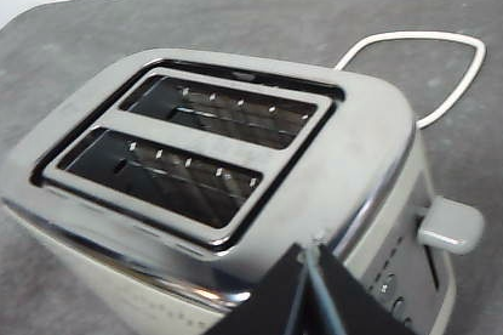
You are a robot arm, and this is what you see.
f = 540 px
Using column numbers that increase to the right, is the column of the toaster the smaller number compared with the button at (387, 289)?
A: yes
B: no
A
Turning the picture a quarter turn clockwise, is the toaster then above or below the button at (387, 289)?
A: below
B: above
B
